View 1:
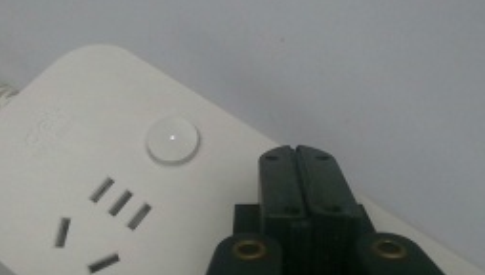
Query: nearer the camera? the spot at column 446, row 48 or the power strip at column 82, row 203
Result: power strip at column 82, row 203
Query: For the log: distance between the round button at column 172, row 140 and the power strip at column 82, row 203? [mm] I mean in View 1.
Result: 28
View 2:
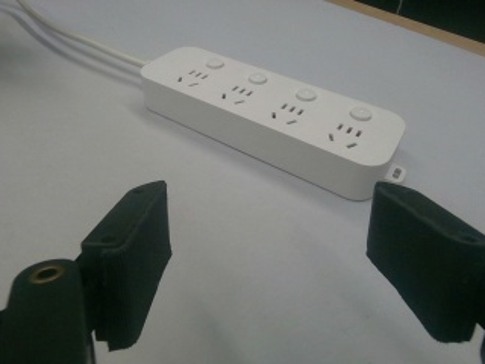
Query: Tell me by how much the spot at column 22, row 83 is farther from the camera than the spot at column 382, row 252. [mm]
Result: 201
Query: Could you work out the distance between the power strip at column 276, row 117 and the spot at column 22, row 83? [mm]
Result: 242
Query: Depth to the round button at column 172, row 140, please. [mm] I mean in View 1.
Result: 114
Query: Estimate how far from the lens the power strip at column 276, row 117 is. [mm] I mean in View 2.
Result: 223
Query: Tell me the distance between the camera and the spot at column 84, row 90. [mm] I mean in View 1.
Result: 122
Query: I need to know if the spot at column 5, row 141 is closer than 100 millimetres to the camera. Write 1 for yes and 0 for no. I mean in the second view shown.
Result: 0
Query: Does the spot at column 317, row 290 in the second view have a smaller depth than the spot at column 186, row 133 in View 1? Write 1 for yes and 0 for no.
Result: 0
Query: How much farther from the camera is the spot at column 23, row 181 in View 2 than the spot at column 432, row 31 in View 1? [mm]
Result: 33
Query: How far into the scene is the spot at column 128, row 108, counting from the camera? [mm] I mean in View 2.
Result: 278
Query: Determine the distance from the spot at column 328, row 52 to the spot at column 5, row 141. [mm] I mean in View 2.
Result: 324
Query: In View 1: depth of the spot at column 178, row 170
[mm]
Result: 112
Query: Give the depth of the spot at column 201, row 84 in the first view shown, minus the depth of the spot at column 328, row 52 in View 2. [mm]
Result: -209
